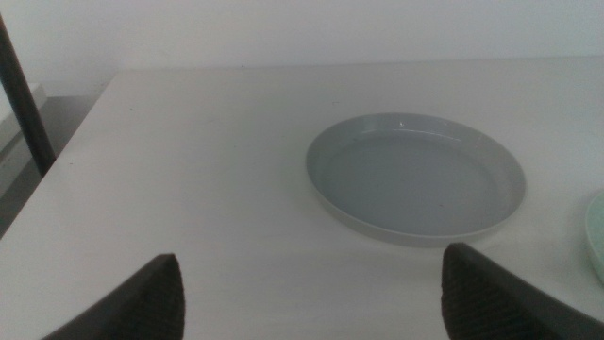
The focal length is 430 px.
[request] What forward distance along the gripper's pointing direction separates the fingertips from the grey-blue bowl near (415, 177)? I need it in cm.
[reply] 25.3 centimetres
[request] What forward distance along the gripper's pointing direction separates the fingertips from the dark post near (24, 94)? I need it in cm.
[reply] 27.8 centimetres
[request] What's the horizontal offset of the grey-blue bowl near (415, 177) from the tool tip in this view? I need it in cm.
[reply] right 9.8 centimetres
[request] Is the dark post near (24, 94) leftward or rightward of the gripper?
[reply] left
